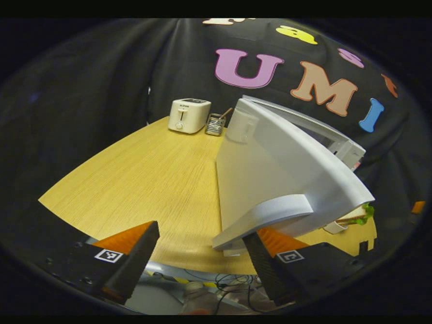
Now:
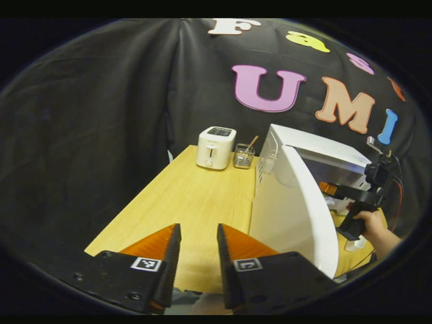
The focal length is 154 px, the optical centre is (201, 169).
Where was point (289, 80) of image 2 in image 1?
[267, 62]
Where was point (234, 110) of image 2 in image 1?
[213, 86]
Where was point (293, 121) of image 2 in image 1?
[266, 96]
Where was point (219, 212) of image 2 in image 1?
[179, 166]
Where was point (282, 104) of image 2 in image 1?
[258, 81]
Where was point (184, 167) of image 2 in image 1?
[155, 130]
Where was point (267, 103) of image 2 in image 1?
[243, 80]
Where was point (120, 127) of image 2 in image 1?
[104, 93]
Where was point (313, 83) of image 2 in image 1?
[291, 66]
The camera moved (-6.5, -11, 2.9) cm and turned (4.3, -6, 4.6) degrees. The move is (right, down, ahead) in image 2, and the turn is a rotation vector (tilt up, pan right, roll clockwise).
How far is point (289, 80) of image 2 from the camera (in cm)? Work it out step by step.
Same point in image 1: (267, 62)
Lens distortion: too large to triangulate
Depth by eye ~ 47.2 cm
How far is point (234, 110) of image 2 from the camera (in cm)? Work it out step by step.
Same point in image 1: (213, 86)
Lens distortion: too large to triangulate
Depth by eye ~ 65.8 cm
